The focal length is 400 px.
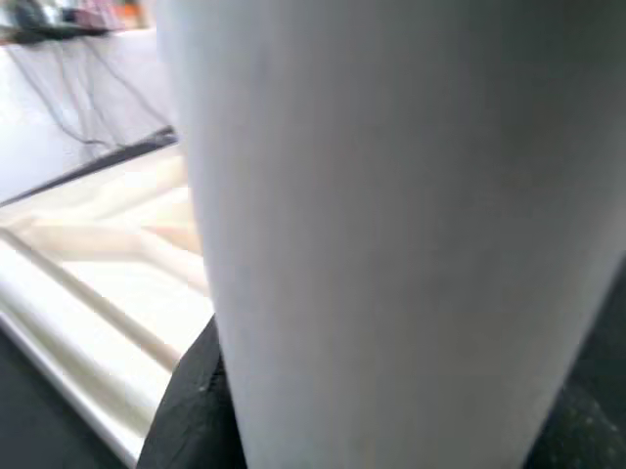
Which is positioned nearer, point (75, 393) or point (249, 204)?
point (249, 204)

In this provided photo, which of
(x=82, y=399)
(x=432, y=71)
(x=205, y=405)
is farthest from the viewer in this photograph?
(x=82, y=399)

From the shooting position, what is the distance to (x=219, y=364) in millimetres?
70

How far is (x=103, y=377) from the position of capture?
0.212 meters

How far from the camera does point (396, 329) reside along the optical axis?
5.2cm

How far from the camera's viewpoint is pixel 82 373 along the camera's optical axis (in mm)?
215

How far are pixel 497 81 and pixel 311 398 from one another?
0.048 meters

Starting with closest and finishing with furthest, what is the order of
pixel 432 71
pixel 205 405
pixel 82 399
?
1. pixel 432 71
2. pixel 205 405
3. pixel 82 399

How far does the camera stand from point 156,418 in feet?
0.212

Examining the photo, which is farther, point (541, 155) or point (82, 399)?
point (82, 399)

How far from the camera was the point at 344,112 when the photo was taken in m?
0.042

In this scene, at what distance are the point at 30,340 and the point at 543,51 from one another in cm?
28.3

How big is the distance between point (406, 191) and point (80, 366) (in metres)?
0.239

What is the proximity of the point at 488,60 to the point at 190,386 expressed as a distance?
0.211ft

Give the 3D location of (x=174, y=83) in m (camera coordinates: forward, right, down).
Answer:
(0.051, -0.018, -0.019)

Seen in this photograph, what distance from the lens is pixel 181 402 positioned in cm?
6.6

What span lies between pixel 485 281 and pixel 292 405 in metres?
0.034

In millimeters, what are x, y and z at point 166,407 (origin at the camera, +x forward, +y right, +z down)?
(65, -24, 29)

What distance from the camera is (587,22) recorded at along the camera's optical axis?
0.123ft

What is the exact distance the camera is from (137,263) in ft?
0.986

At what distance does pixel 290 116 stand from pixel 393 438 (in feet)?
0.162

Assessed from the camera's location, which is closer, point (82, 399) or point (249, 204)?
point (249, 204)

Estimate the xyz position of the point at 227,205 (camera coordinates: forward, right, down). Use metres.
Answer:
(0.052, -0.011, -0.003)
